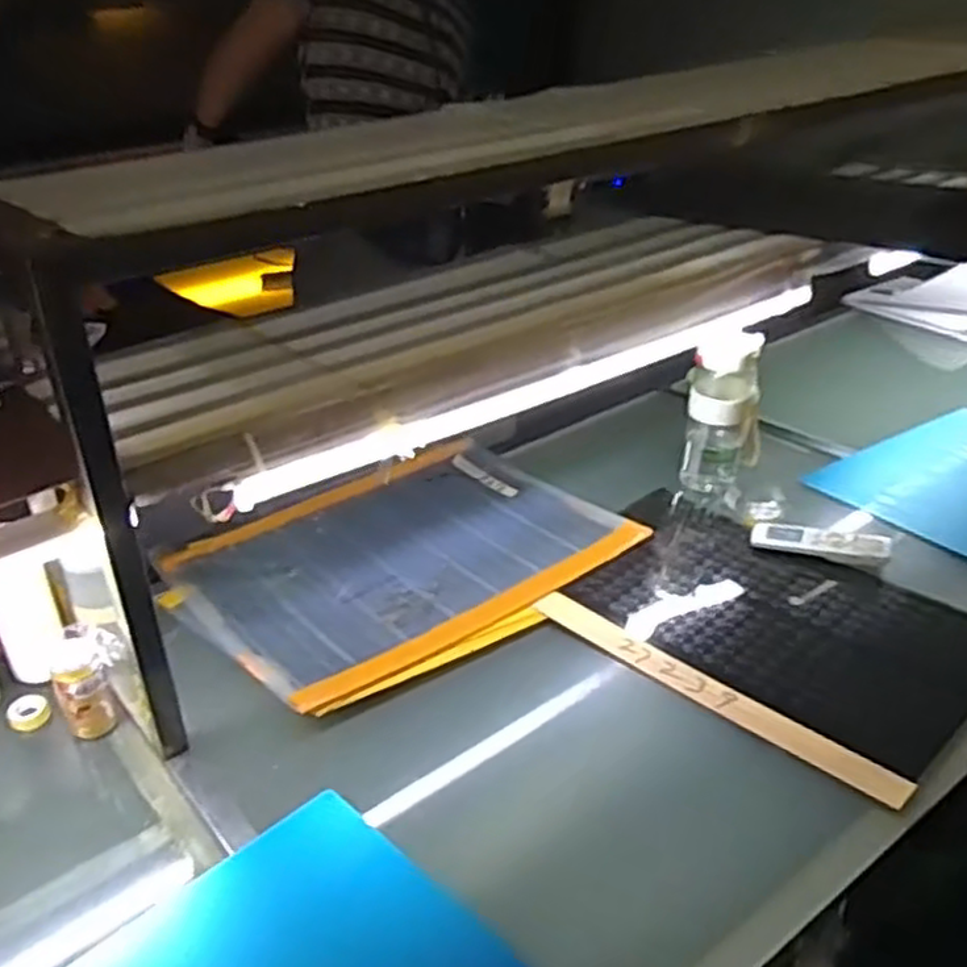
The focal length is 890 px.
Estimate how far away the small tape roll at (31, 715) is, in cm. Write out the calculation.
Opposite edges: (5, 713), (51, 713)
Real size ≈ 5.3 cm
Size in the image = 51 - 5 = 46 px
Depth = focal length × real size / size in the image = 890 × 5.3 / 46 = 102.5 cm
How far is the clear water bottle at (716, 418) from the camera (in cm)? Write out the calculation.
Opposite edges: (729, 332), (713, 505)
Real size ≈ 24.6 cm
Size in the image = √((729 - 713)² + (505 - 332)²) = 174 px
Depth = focal length × real size / size in the image = 890 × 24.6 / 174 = 125.8 cm
